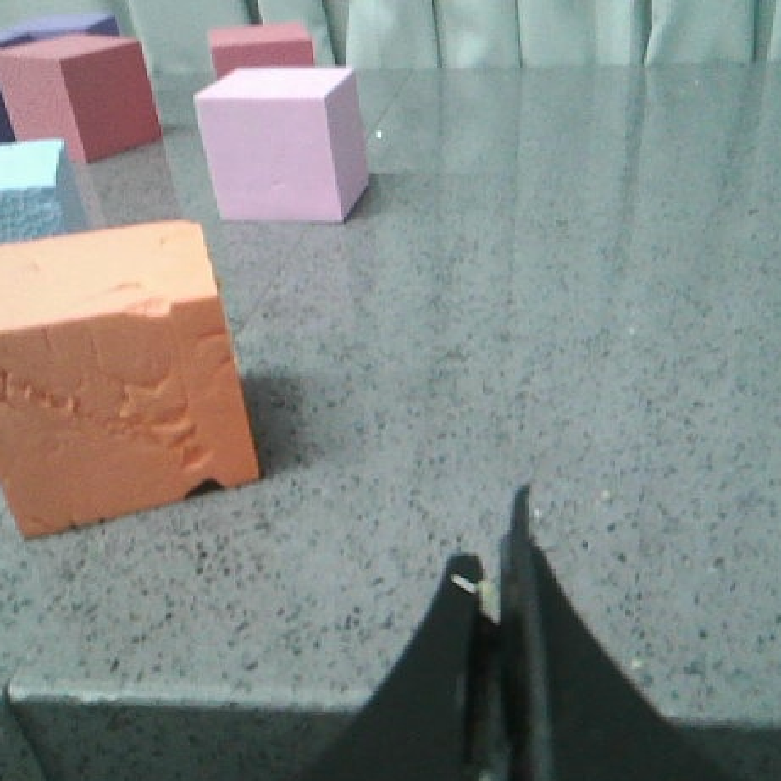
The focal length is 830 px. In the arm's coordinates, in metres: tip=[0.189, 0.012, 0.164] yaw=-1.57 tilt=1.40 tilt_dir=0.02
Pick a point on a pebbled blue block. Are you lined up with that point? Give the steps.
Pebbled blue block: at (11, 193)
Spot straight below the gripper: below the image
Error right in the image ≈ -0.167 m
Error up in the image ≈ 0.198 m
Image right, in the arm's axes = (cos(yaw), sin(yaw)) = (cos(-1.57), sin(-1.57)) = (0.001, -1.000)
Image up, in the arm's axes = (-sin(yaw), cos(yaw)) = (1.000, 0.001)
Move = error right · image right + error up · image up = -0.167 · (0.001, -1.000) + 0.198 · (1.000, 0.001) = (0.198, 0.167) m
Target = tip + move = (0.189, 0.012) + (0.198, 0.167) = (0.387, 0.179) m
Length of the move = √(0.198² + 0.167²) = 0.259 m
Lined up (within 0.02 m)? 0.259 ≥ 0.02, so no
